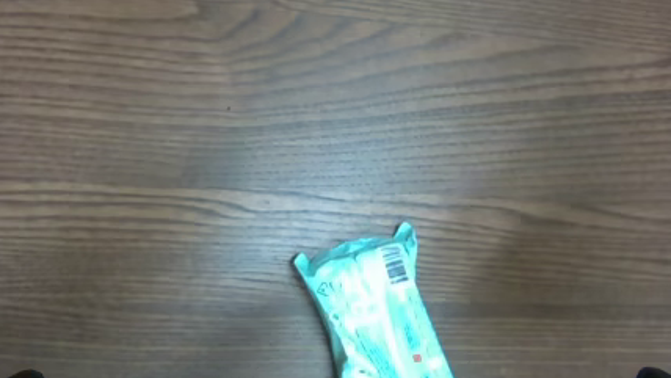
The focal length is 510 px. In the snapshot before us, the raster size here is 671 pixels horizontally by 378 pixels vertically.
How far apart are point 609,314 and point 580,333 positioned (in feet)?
0.090

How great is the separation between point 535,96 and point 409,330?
0.196 m

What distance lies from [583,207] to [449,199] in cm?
10.6

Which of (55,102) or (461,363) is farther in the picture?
(461,363)

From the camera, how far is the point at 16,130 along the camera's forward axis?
301 mm

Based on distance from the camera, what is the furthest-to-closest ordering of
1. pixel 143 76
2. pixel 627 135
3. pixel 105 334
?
pixel 627 135 → pixel 143 76 → pixel 105 334

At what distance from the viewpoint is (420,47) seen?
365 mm

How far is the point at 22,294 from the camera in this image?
0.290 m

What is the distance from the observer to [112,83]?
0.317 meters

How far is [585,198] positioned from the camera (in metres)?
0.378

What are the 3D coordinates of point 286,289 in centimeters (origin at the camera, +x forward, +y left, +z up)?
(32.3, 3.2, -6.5)

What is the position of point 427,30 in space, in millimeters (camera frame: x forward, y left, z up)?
(368, -64, 111)

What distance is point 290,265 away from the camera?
0.326m

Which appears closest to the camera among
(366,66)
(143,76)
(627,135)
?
(143,76)

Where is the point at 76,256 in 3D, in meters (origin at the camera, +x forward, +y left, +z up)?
(0.299, 0.156, -0.041)

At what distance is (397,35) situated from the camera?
362mm

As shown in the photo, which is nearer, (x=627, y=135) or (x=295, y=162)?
(x=295, y=162)

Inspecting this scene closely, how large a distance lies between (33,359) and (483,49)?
1.176 ft

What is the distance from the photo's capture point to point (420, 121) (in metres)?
0.358

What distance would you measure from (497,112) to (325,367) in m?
0.215

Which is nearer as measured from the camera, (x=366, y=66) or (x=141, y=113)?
(x=141, y=113)

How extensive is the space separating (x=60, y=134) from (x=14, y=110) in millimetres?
29

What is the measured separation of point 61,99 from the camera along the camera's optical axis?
0.309 metres
